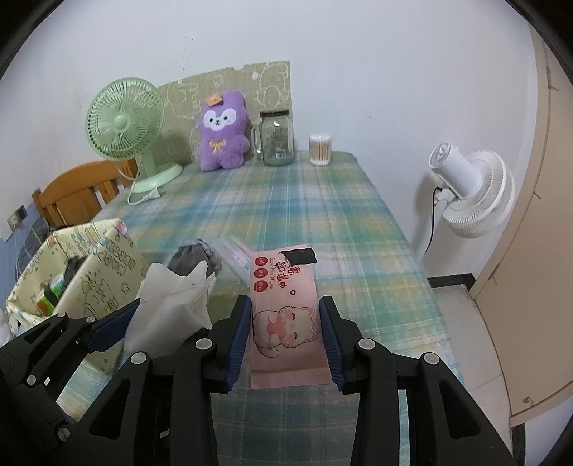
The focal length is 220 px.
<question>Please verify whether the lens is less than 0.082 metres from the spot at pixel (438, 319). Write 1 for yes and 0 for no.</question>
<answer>0</answer>
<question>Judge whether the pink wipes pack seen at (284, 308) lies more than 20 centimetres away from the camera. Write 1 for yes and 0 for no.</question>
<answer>0</answer>
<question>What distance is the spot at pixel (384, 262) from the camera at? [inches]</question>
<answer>It's 10.2 inches away.</answer>
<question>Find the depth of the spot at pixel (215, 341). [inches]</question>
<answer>Close to 3.2 inches.</answer>
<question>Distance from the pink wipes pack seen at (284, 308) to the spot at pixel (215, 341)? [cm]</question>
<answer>The distance is about 4.8 centimetres.</answer>
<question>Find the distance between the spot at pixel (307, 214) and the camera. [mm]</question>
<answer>Looks like 349 millimetres.</answer>
